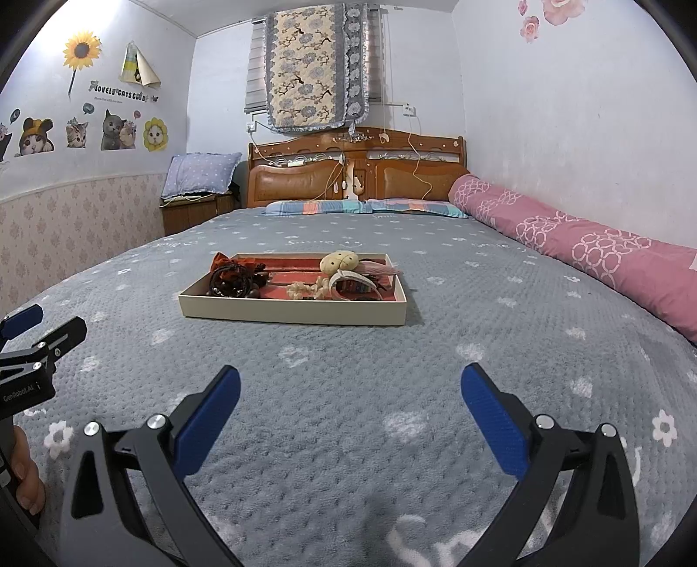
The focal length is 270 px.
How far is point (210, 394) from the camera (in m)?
0.083
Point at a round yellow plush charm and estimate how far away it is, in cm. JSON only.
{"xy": [340, 262], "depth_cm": 40.1}
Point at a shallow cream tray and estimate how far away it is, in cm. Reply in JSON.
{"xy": [288, 312], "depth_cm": 34.2}
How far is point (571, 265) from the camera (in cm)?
59.8
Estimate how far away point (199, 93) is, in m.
1.794
